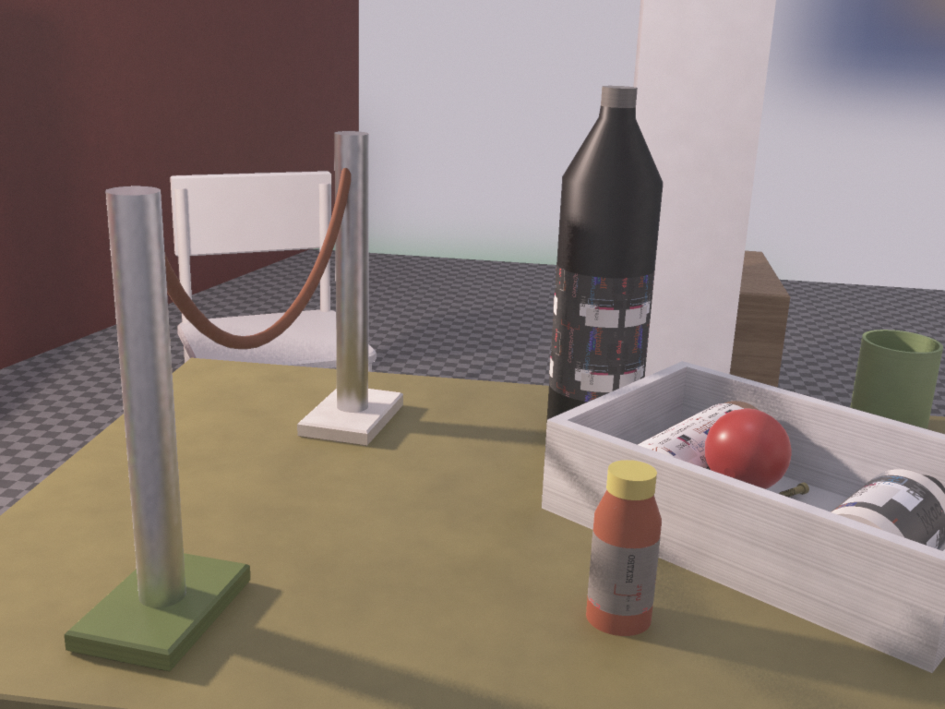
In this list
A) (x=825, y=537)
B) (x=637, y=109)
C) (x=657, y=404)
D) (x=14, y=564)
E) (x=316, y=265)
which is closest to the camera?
(x=825, y=537)

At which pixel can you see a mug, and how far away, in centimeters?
[897, 376], 93.0 centimeters

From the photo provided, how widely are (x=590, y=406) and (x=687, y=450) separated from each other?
0.087m

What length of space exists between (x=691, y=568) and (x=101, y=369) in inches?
130.76

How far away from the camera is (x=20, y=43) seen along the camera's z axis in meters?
3.515

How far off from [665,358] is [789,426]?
1.436m

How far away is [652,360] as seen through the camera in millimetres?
2286

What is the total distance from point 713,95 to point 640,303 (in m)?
1.335

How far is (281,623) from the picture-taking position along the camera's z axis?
644 millimetres

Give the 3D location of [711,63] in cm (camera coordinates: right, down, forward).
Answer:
(48.5, -59.0, 207.1)

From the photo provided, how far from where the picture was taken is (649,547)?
62.7 cm

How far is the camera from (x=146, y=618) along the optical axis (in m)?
0.619

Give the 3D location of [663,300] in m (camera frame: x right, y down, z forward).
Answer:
(0.418, -0.118, 2.240)

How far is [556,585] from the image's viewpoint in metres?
0.698

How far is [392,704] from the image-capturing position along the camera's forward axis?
22.58 inches

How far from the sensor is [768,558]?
0.678m

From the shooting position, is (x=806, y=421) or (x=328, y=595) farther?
(x=806, y=421)

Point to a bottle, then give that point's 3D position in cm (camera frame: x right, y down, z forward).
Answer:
(604, 258), at (11.3, -8.2, 87.3)

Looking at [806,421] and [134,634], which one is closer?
[134,634]
